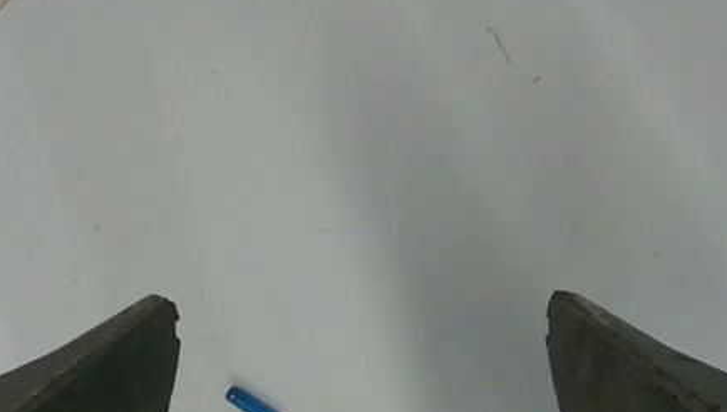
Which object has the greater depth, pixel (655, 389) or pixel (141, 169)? pixel (141, 169)
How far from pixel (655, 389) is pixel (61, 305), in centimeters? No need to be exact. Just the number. 55
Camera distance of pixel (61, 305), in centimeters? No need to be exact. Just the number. 57
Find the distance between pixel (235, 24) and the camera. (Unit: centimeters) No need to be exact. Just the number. 50
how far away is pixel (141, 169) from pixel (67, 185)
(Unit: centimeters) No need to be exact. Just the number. 9
